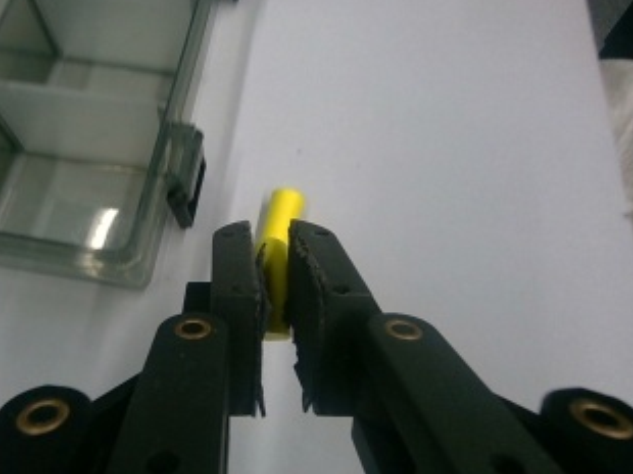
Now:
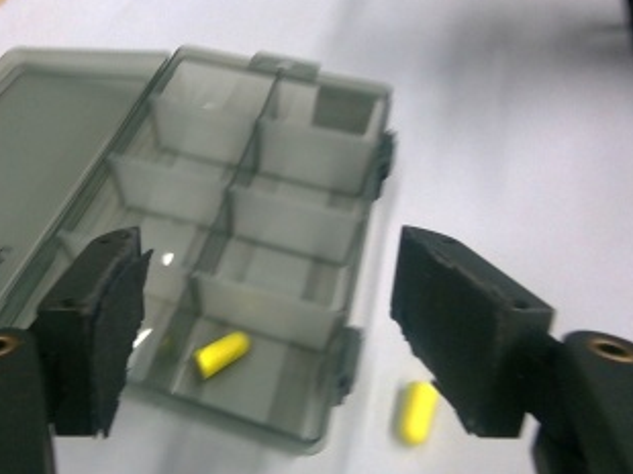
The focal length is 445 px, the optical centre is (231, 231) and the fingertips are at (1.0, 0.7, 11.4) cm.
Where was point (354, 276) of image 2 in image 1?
[187, 65]
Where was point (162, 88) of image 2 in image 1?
out of view
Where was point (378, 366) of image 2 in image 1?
[241, 184]
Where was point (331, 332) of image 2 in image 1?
[158, 135]
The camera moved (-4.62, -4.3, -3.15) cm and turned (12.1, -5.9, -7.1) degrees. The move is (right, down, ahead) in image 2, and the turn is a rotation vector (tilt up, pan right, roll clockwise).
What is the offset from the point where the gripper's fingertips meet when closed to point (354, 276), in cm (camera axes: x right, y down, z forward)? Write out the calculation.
Match in image 1: (187, 65)
Lens distortion: small
Corrected for the turn = (187, 65) rotated by (-12.1, 5.9, 7.1) degrees = (248, 165)
Shift in y = 165 - 276 = -111 px
Pixels from centre = 165 - 231 = -66 px
Depth = (focal length · move down - pixels from centre · move ahead) / shift = (445 · (-4.3) - (-66) · (-3.15)) / (-111) = (-1913.5 - 207.9) / (-111) = -2121.4 / (-111) = 19.1 cm
Right of the camera = (x - centre x) · depth / focal length = (354 - 231) · 19.1 / 445 = 5.3 cm
Down from the camera = (y - centre y) · depth / focal length = (276 - 231) · 19.1 / 445 = 1.9 cm
Offset = (right, down, depth) - fingertips = (5.3, 1.9, 19.1) - (1.0, 0.7, 11.4) = (4.3, 1.2, 7.7) cm
Between the fingers? no
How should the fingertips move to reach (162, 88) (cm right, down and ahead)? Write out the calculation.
Match in image 1: out of view, so can't triangulate
Depth by eye ≈ 26.9 cm
Right of the camera = (x - centre x) · depth / focal length = (162 - 231) · 26.9 / 445 = -4.2 cm
Down from the camera = (y - centre y) · depth / focal length = (88 - 231) · 26.9 / 445 = -8.6 cm
Offset = (right, down, depth) - fingertips = (-4.2, -8.6, 26.9) - (1.0, 0.7, 11.4) = (-5.2, -9.3, 15.5) cm
Between the fingers? no
